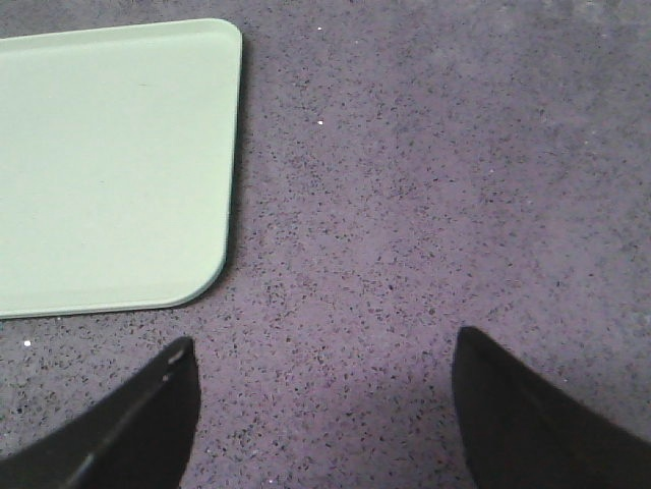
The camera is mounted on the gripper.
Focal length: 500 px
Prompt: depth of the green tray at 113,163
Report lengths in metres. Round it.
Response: The green tray at 113,163 sits about 0.37 m away.

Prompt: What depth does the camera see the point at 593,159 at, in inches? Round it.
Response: Roughly 13 in.

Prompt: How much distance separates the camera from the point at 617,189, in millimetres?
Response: I'd say 320 mm.

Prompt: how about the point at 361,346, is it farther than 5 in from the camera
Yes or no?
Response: yes

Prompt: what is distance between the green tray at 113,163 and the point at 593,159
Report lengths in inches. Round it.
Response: I'd say 13 in.

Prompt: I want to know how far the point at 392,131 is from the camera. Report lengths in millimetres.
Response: Somewhere near 365 mm.

